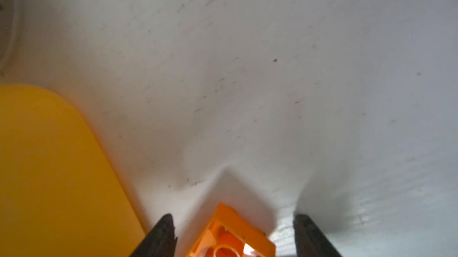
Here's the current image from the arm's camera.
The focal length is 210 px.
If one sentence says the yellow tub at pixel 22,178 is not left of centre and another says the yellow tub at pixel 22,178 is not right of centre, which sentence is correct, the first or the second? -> the second
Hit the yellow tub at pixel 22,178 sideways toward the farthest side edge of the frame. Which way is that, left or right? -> right
